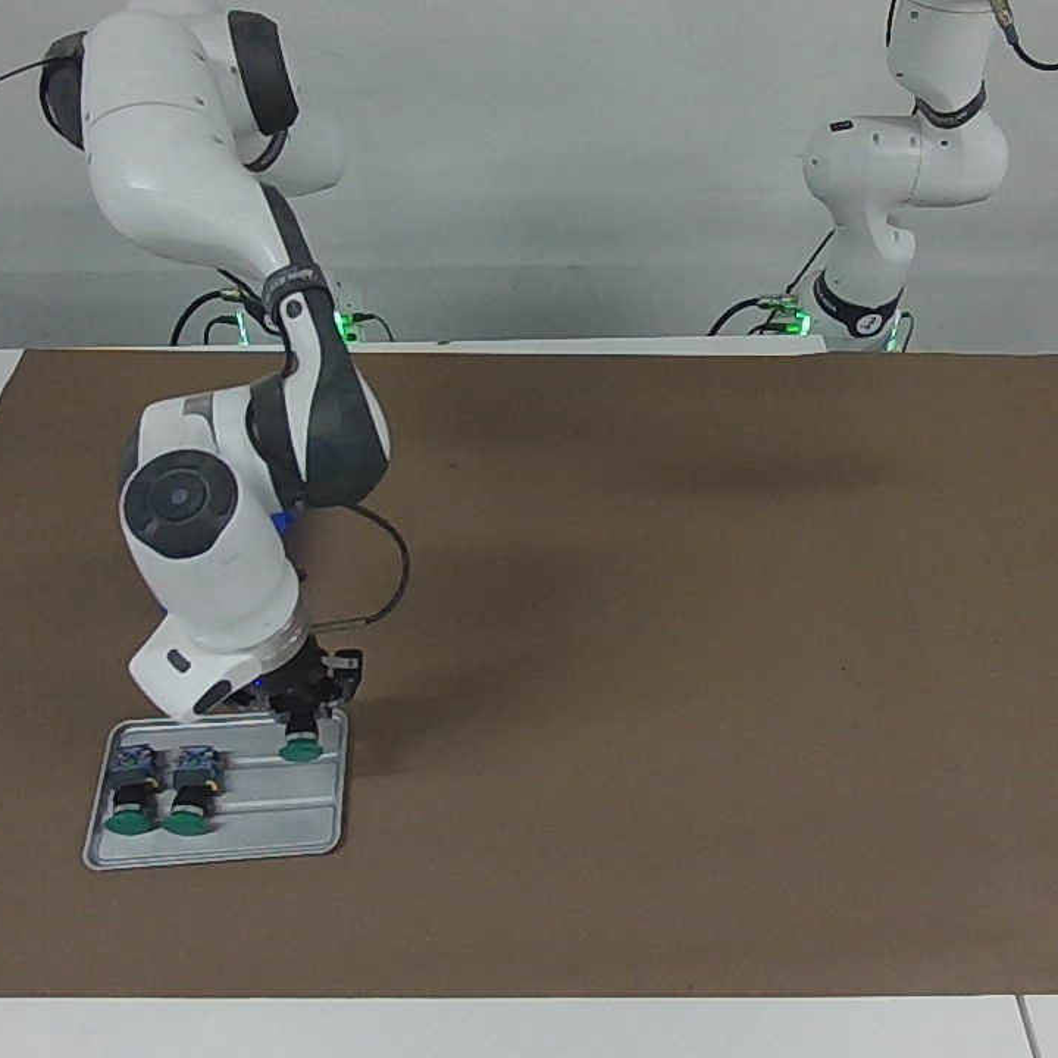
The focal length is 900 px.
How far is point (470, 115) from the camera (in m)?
1.617
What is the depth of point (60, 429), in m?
1.148
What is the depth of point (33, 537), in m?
1.050
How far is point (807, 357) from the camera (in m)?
1.245
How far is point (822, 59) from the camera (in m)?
1.557
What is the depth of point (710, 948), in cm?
80.6
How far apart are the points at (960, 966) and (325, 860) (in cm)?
57.9
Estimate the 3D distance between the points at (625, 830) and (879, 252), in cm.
82.7
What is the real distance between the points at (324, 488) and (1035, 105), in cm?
160.6
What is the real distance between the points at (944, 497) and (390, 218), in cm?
119.8
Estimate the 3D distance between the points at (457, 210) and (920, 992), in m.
1.513
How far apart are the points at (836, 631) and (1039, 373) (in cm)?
53.1
